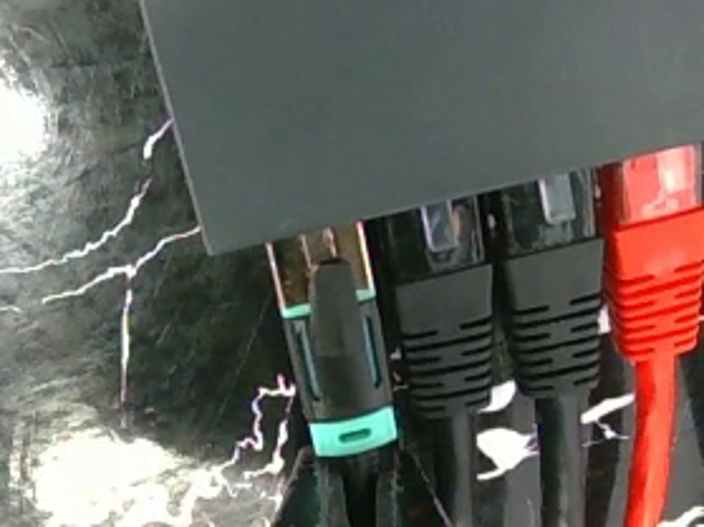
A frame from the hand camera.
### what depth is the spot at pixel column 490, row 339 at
~130 mm

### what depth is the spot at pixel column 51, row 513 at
~146 mm

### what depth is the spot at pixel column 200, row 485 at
~149 mm

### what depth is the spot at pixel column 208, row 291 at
~137 mm

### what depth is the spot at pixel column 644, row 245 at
~127 mm

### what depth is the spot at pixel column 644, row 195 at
~123 mm

